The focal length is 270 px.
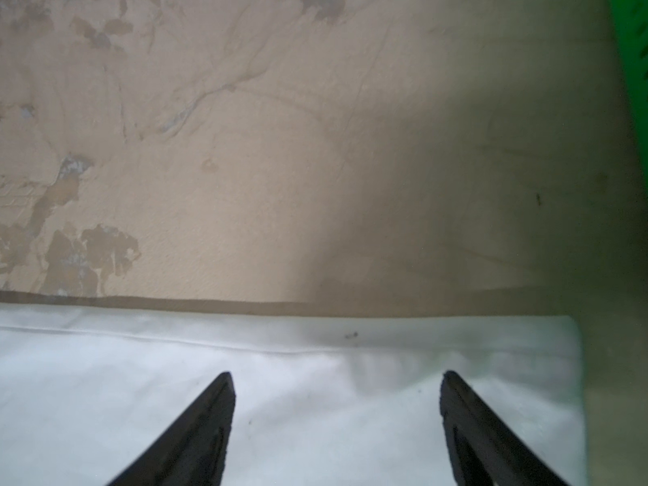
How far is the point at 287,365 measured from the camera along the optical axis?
13.2cm

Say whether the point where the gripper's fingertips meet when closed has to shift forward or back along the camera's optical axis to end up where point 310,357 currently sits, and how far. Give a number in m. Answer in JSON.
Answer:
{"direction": "forward", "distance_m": 0.035}

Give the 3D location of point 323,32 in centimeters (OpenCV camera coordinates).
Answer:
(0.0, -9.8, 13.5)

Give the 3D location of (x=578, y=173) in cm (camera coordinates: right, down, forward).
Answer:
(10.7, -2.7, 10.9)

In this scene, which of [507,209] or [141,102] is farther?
[141,102]

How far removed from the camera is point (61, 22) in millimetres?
169

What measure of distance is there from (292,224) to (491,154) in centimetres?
9.5

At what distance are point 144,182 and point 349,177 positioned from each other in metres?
0.11

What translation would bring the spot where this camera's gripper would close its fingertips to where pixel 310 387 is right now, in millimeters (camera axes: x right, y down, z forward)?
(-10, 14, 35)

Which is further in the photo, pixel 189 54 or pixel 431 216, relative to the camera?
pixel 189 54

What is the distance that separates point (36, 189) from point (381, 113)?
201 mm

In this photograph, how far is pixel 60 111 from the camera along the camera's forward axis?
0.546 feet

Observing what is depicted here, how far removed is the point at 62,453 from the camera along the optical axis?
157mm

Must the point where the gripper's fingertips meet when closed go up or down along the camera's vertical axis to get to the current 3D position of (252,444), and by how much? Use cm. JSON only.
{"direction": "down", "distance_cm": 4.1}

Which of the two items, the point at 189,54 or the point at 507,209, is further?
the point at 189,54

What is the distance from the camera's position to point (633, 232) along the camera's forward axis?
0.10 metres

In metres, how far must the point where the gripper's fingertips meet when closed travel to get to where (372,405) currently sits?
0.04

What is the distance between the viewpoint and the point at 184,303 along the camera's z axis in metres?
0.14

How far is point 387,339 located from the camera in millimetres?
123

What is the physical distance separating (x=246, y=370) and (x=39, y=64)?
0.688ft

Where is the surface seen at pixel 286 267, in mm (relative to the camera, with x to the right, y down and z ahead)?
(-18, 11, 134)

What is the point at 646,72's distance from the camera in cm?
8.9

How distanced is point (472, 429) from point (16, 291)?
0.24 metres

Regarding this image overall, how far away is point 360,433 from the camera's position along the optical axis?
0.12 m

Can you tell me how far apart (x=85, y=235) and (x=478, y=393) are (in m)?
0.21
